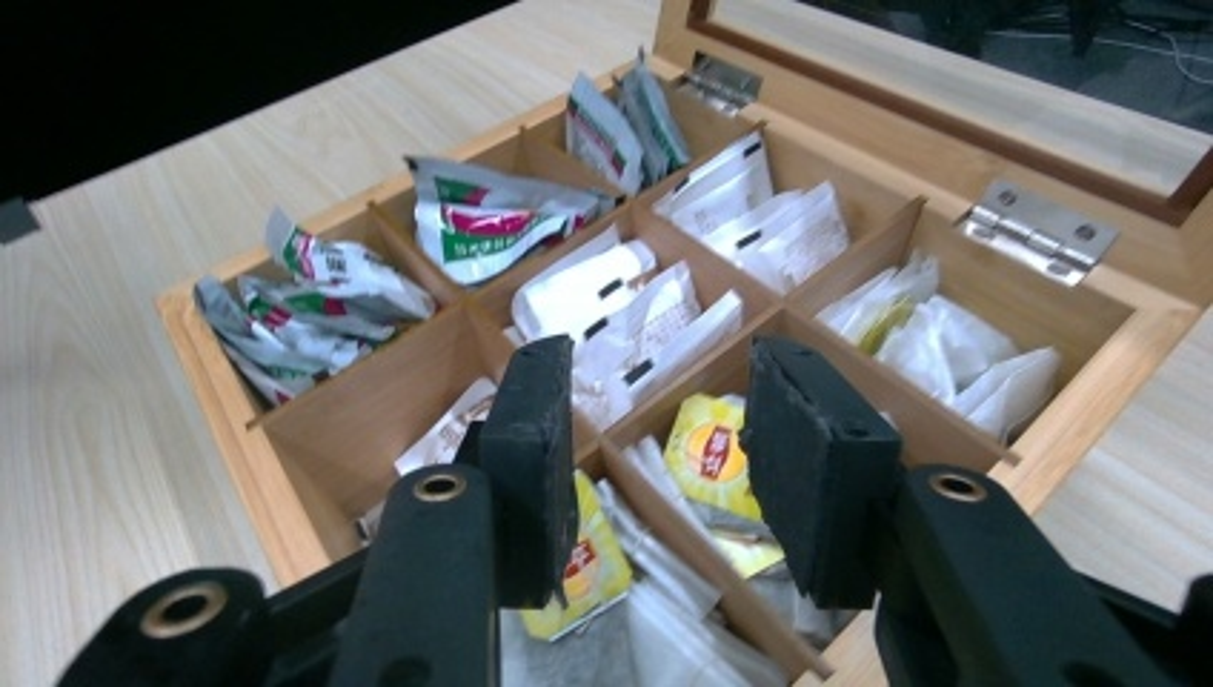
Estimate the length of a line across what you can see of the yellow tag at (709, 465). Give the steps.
Real size ≈ 3.0 cm
Edge pixels: (697, 395), (716, 505)
Apparent size = √((716 − 697)² + (505 − 395)²) = 112 px
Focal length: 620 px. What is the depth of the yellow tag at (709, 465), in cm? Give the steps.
Depth = focal length × real size ÷ apparent size = 620 × 3.0 ÷ 112 = 16.6 cm
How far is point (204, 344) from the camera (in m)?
0.20
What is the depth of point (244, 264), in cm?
21.8
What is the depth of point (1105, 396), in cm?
15.5
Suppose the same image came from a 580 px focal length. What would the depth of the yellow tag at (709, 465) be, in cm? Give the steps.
Depth = focal length × real size ÷ apparent size = 580 × 3.0 ÷ 112 = 15.5 cm
